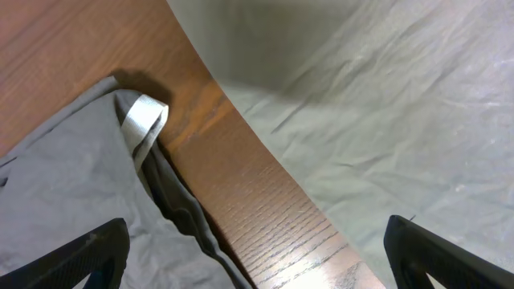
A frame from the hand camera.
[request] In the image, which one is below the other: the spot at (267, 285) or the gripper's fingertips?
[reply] the spot at (267, 285)
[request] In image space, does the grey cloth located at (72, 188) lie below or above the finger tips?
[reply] above
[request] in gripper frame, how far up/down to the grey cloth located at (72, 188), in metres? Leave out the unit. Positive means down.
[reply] 0.083
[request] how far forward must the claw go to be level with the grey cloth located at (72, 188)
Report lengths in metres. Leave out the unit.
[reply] 0.152
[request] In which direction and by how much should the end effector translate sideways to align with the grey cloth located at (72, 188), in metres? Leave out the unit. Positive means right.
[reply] -0.191
